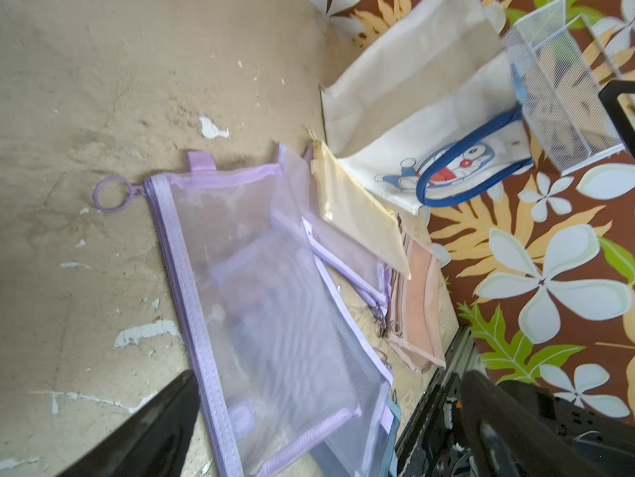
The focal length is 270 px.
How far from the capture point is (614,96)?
0.786 ft

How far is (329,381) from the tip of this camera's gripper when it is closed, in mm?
169

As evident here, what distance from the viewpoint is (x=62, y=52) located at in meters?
0.189

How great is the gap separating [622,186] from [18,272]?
0.819 m

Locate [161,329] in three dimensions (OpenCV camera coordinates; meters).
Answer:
(-0.105, 0.058, 0.186)

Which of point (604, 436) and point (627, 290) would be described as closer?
point (604, 436)

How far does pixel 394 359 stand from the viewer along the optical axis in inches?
14.99

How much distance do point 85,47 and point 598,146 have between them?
78.2cm

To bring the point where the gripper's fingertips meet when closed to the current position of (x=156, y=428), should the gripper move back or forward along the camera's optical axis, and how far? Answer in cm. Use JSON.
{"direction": "back", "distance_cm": 2.1}

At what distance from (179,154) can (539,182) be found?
0.691 metres

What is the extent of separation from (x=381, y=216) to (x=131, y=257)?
0.340 meters

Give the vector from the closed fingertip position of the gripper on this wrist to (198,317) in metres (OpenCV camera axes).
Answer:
(-0.089, 0.003, 0.100)

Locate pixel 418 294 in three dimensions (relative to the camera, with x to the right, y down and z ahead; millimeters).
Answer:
(179, 93, 463)

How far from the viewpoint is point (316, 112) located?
41.6 cm

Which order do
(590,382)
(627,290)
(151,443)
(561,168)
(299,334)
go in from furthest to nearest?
(590,382) > (627,290) > (561,168) > (299,334) > (151,443)

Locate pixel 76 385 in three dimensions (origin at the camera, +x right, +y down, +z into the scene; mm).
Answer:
(-128, 74, 150)

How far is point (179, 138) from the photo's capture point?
235mm

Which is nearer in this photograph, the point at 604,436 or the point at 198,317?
the point at 198,317

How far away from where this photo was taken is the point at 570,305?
54.5 cm

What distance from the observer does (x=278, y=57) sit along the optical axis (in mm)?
382

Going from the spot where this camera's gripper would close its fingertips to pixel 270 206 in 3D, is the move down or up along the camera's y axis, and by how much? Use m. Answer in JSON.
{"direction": "up", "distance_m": 0.077}

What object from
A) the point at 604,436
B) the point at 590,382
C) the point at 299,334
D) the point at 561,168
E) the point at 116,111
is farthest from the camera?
the point at 590,382

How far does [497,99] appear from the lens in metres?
0.301

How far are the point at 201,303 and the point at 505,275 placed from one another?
26.69 inches

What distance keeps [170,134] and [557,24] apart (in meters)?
0.729

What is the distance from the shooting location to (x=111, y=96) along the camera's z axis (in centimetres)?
20.4

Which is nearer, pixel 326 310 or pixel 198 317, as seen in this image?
pixel 198 317
